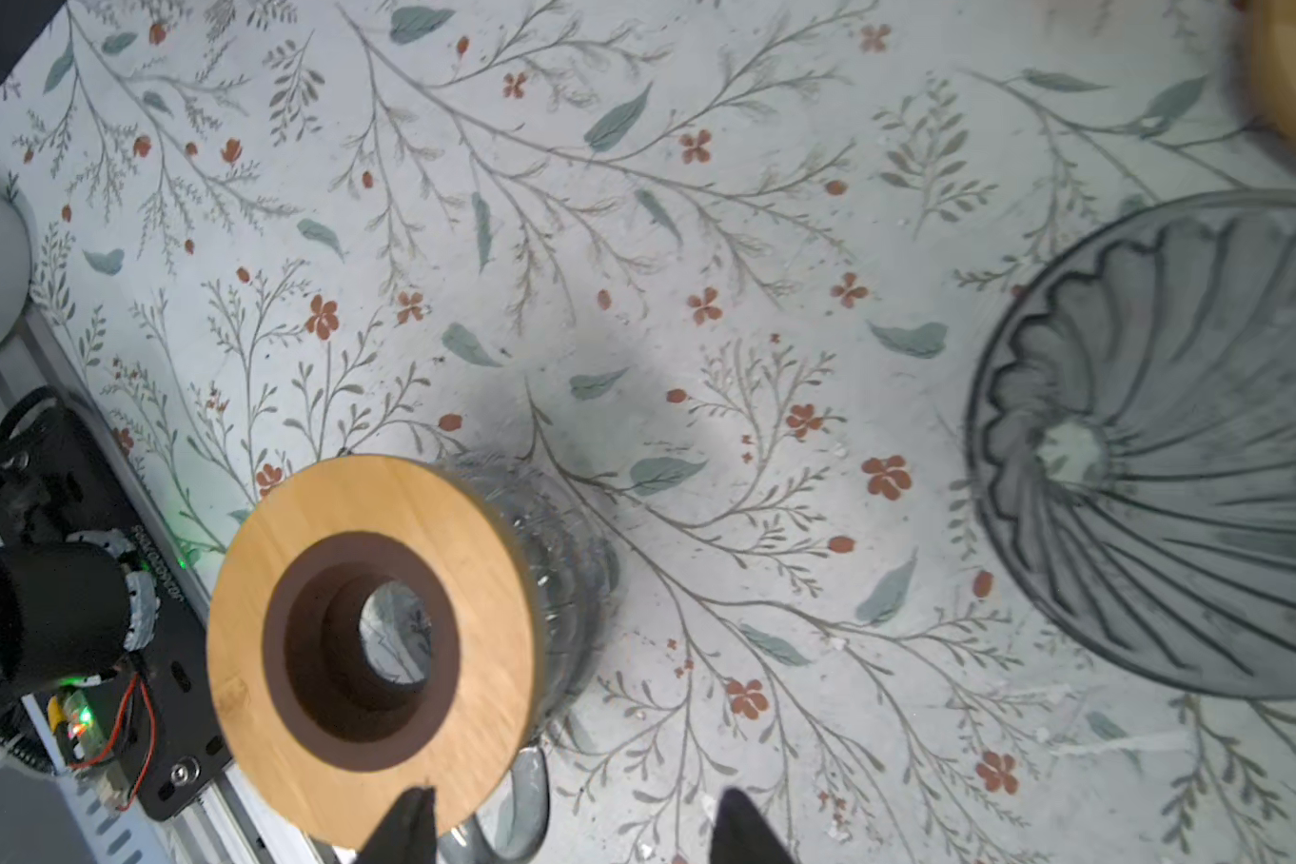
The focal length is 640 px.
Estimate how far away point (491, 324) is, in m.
0.28
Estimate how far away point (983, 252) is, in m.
0.24
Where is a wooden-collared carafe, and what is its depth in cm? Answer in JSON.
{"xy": [483, 585], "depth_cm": 16.7}
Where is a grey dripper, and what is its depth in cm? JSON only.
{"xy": [1254, 457], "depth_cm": 21.3}
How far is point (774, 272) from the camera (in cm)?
25.6
